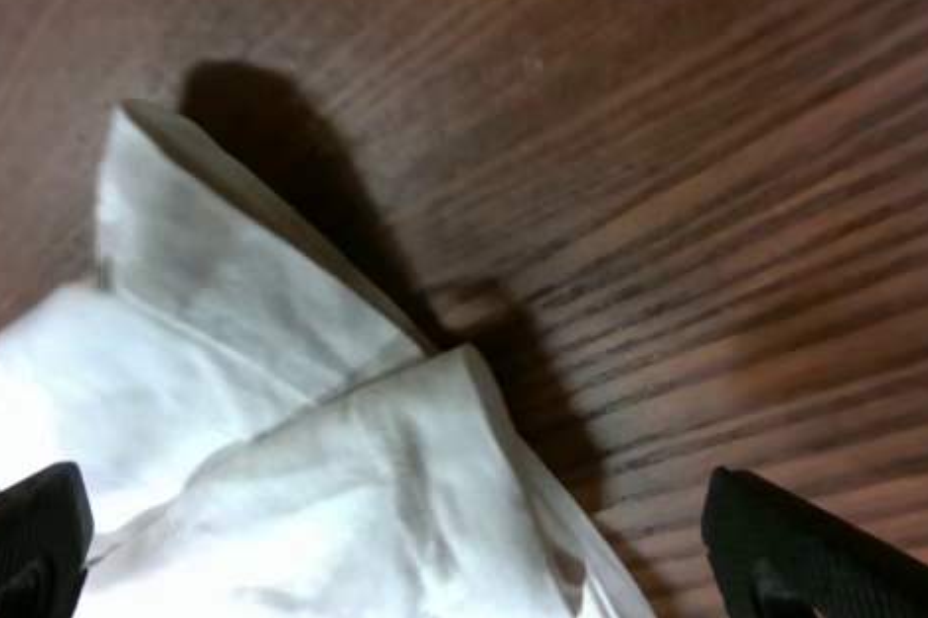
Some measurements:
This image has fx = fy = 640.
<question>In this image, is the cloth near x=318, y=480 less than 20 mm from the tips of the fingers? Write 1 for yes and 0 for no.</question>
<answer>0</answer>
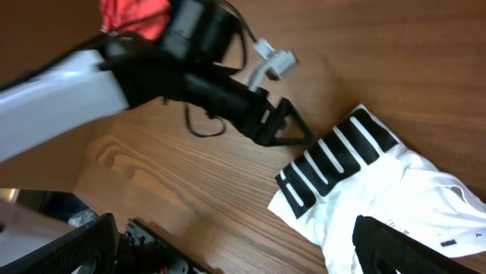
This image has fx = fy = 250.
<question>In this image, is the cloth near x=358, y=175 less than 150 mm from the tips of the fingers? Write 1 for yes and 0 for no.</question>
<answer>0</answer>
